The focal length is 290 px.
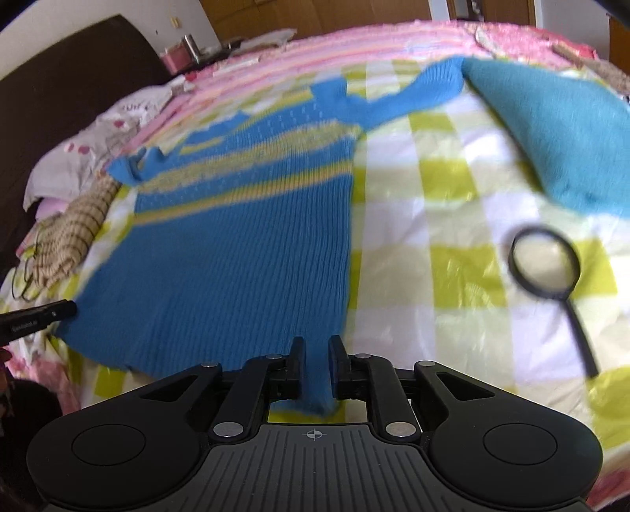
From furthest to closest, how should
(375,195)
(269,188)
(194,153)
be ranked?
(194,153)
(269,188)
(375,195)

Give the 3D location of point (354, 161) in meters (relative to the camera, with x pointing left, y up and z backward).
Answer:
(-0.044, 0.122, -0.310)

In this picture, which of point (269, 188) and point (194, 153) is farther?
point (194, 153)

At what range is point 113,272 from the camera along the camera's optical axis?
327 mm

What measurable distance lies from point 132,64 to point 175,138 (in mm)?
1049

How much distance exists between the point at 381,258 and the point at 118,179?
568 mm

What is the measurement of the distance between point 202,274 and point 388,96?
342 mm

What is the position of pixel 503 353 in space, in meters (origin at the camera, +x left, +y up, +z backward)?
(-0.123, -0.053, -0.158)

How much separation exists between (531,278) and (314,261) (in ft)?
0.57

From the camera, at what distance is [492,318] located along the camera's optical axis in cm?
17.4

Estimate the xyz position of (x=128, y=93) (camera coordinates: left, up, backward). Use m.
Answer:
(0.904, 0.858, -1.012)

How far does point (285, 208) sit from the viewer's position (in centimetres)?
29.0

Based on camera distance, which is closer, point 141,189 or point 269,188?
point 269,188

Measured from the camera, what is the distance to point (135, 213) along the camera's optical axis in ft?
1.32

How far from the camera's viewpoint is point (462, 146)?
27.7cm

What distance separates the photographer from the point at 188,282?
0.27 metres

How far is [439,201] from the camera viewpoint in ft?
0.81

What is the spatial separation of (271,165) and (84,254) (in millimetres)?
381

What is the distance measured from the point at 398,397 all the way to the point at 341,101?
1.318 ft

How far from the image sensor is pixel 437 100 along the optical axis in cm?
33.6

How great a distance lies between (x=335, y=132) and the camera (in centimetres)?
33.7

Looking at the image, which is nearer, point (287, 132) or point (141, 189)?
point (287, 132)

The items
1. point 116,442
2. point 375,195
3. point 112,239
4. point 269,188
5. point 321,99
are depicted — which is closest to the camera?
point 116,442
